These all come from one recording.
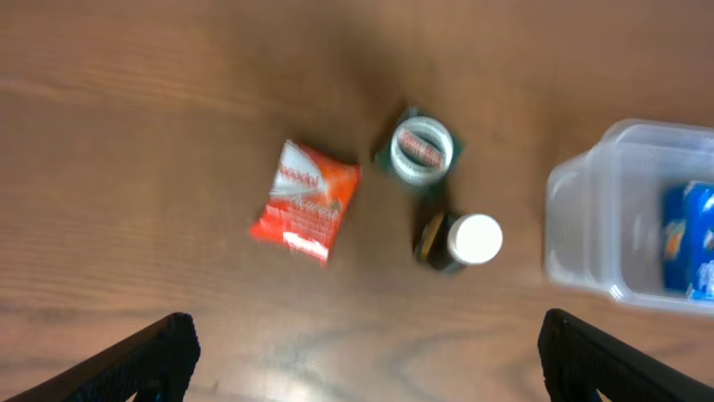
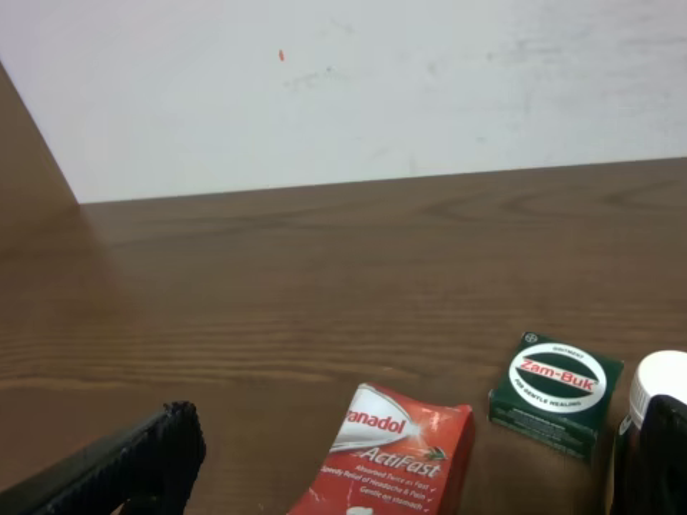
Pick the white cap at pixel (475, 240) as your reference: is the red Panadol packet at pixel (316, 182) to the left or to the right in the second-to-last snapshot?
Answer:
left
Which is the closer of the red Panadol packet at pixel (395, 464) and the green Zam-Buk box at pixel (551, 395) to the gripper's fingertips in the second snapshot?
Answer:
red Panadol packet
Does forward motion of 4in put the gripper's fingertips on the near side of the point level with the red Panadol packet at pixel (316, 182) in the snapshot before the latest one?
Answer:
yes
